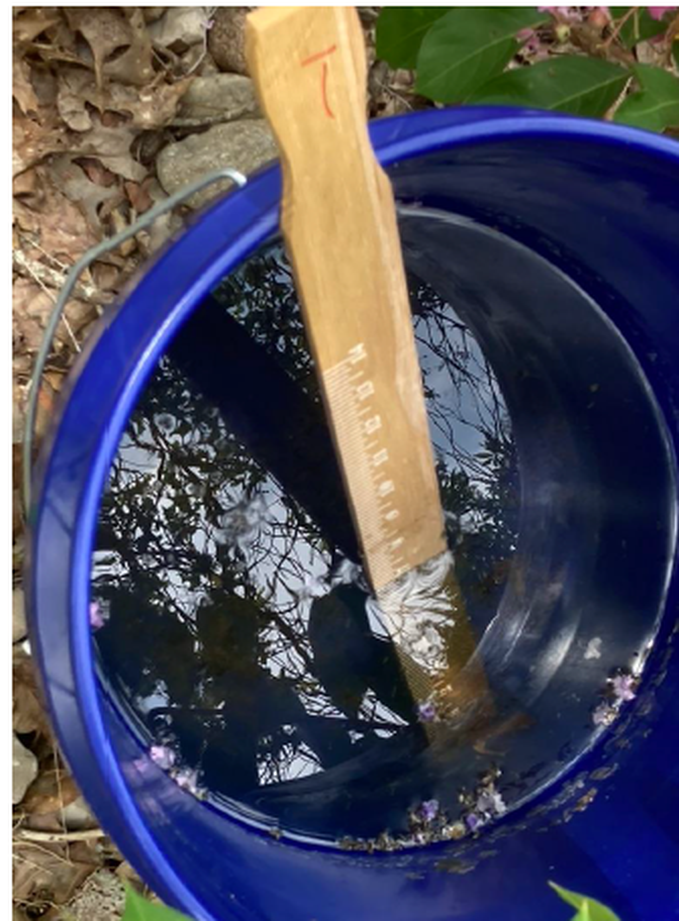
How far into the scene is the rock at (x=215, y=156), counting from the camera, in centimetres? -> 79.5 cm
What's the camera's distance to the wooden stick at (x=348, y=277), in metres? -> 0.643 m
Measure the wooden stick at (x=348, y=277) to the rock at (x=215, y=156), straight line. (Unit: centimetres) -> 18.1 cm
